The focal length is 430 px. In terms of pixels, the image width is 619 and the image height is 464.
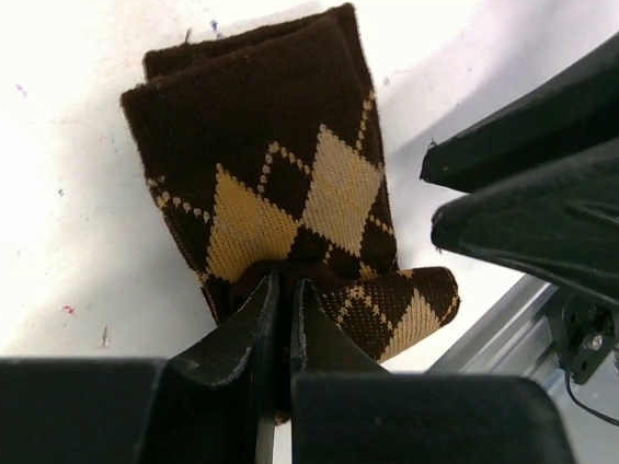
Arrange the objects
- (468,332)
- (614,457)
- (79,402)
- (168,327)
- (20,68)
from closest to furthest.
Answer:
(79,402) → (20,68) → (168,327) → (468,332) → (614,457)

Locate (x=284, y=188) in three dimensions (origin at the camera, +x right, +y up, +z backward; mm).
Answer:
(-8, 14, -142)

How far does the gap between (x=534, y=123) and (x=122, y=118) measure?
5.16 inches

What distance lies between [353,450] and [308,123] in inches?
4.77

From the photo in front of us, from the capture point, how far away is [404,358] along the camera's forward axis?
210 mm

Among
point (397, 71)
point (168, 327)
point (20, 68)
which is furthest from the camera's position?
point (397, 71)

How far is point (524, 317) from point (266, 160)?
7.74 inches

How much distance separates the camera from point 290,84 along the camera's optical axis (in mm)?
134

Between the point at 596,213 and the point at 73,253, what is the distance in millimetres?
147

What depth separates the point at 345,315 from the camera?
14.9 centimetres

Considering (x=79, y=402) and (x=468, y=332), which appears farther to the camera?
(x=468, y=332)

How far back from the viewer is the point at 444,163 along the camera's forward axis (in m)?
0.151

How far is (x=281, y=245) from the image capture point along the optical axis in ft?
0.481

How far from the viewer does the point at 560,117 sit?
5.34 inches

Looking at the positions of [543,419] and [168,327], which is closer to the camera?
[543,419]

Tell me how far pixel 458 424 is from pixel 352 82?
0.424ft

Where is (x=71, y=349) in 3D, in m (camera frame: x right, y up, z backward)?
(-0.075, -0.037, -0.133)

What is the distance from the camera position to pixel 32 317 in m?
0.127

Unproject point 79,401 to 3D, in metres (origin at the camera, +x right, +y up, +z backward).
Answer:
(-0.018, -0.013, -0.032)

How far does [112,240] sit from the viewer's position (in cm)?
13.6

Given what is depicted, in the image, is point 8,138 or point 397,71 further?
point 397,71

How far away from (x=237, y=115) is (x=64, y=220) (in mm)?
61

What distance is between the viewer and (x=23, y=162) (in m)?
0.121
